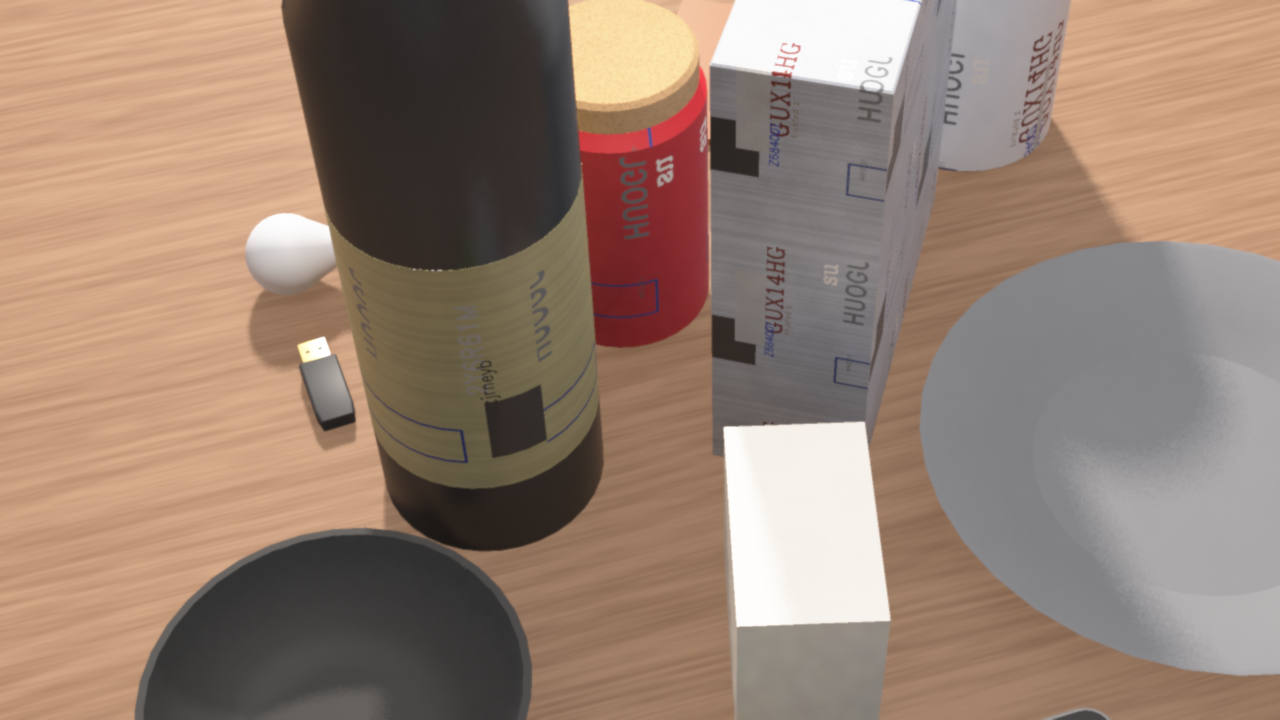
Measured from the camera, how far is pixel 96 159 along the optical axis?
87.8cm

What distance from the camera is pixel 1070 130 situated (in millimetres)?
868

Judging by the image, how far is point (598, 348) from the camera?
2.584 feet

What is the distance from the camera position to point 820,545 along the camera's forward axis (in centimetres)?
62.4

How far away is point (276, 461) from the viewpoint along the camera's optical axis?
2.471 feet

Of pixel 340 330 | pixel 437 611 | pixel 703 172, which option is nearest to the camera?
pixel 437 611

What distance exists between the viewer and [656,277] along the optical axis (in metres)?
0.75

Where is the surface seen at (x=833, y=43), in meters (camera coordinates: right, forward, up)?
(0.062, 0.601, 0.102)

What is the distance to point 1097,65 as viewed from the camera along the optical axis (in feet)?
2.94

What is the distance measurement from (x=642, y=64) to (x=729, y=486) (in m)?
0.17

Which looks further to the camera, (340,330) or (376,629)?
(340,330)

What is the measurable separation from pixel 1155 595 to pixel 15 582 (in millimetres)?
431

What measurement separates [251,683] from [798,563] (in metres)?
0.21

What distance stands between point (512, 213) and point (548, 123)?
3.2cm

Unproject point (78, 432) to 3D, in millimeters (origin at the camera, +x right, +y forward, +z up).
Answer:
(-230, 767, -30)

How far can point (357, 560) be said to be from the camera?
0.69 meters

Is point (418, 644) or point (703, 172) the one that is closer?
point (418, 644)
